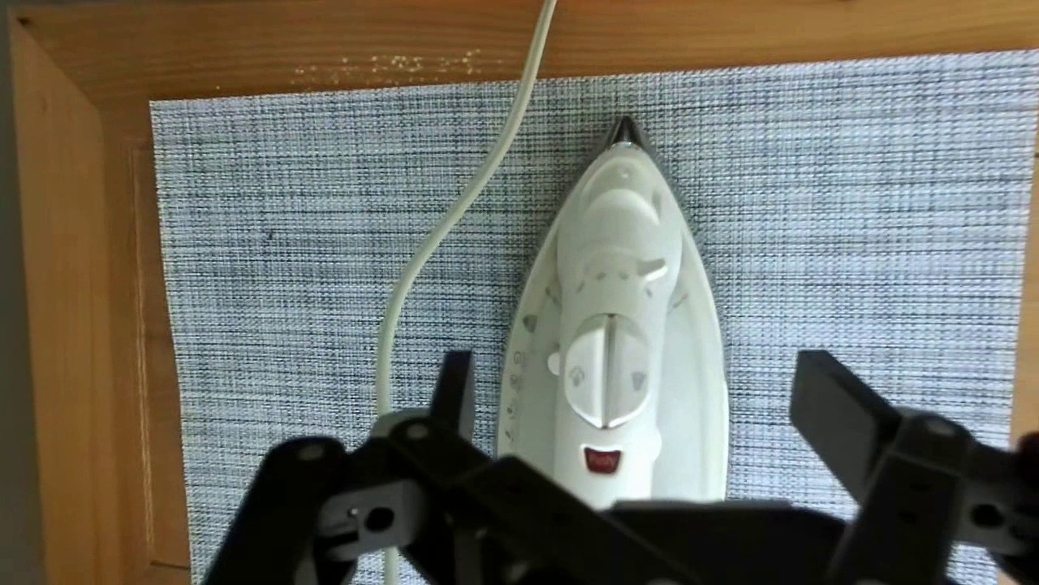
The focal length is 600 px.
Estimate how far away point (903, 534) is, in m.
0.080
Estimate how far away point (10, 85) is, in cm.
35.9
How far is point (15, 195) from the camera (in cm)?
36.9
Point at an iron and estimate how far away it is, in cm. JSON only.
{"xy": [690, 365], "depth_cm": 26.2}
